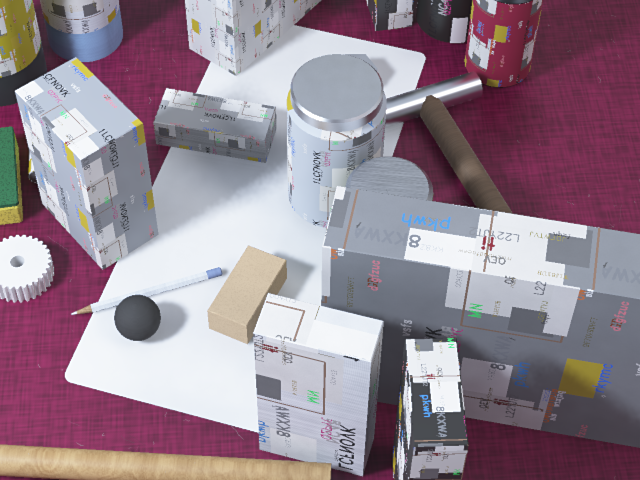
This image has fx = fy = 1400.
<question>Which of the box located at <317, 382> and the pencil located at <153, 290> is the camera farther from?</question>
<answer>the pencil</answer>
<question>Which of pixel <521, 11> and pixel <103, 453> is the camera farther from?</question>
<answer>pixel <521, 11></answer>
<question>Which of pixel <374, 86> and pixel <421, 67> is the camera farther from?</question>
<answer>pixel <421, 67></answer>
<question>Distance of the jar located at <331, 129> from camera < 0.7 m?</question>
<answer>no</answer>
